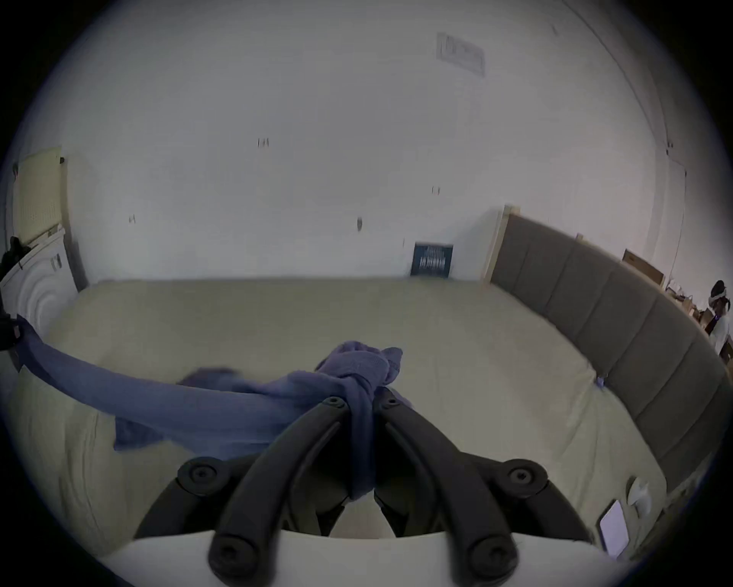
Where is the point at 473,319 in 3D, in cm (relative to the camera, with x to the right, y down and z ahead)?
(27.1, 6.5, 50.9)

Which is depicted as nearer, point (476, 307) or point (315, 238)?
point (476, 307)

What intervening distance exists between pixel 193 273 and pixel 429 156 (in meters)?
1.001

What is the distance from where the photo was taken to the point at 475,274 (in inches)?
36.84

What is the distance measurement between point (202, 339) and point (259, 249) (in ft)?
1.432

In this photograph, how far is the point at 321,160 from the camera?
23.78 inches

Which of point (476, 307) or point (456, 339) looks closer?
point (456, 339)

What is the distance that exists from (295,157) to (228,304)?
1.600ft

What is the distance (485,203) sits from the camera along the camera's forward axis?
76.6cm

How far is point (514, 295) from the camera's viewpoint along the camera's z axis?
2.256ft

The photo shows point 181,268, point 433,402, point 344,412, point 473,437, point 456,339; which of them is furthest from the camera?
point 181,268

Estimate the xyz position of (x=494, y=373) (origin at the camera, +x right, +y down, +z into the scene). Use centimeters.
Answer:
(24.9, 15.4, 35.9)

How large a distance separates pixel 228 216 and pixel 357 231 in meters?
0.470

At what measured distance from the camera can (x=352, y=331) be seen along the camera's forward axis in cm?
44.6

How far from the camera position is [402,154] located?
2.073ft

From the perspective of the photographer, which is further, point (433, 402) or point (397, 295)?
point (397, 295)

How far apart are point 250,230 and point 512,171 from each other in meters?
1.080

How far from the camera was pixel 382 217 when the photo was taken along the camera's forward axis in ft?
2.432

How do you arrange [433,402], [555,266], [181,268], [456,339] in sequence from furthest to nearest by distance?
[181,268] > [555,266] > [456,339] > [433,402]

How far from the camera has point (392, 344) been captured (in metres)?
0.422

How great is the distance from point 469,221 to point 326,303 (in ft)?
2.193

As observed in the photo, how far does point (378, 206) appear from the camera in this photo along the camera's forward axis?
719 millimetres

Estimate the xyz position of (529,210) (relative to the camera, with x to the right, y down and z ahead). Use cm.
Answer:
(78.8, -40.3, 81.0)
